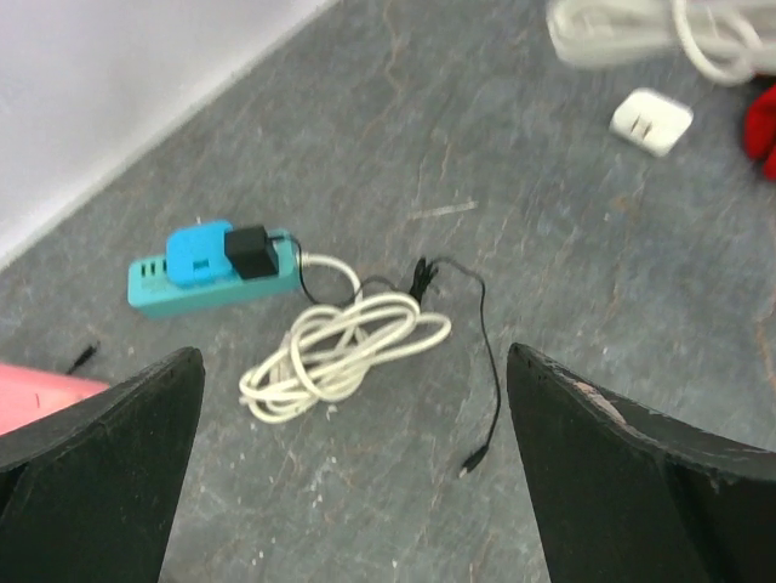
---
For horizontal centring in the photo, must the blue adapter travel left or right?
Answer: Right.
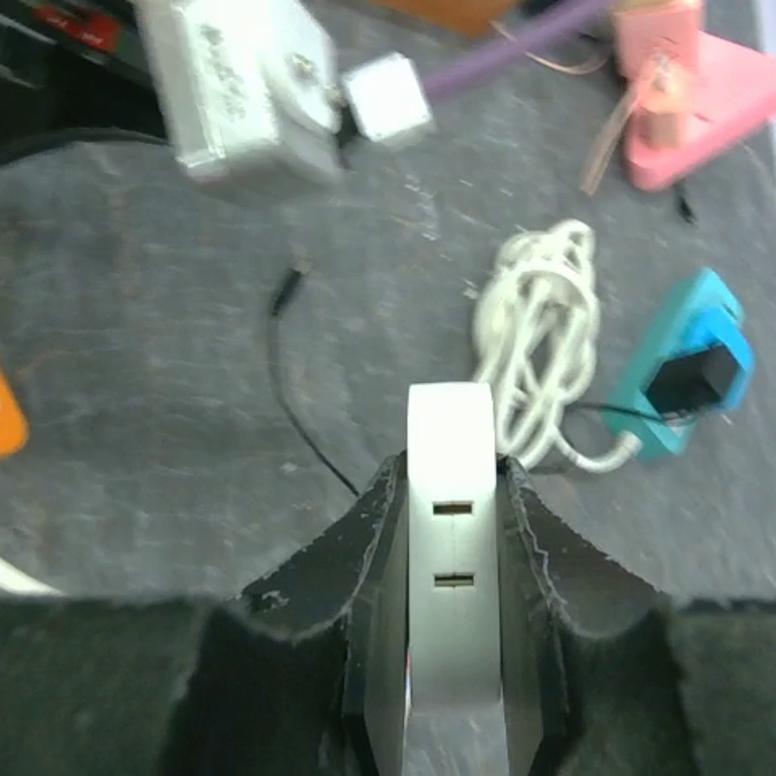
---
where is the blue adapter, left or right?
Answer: Right.
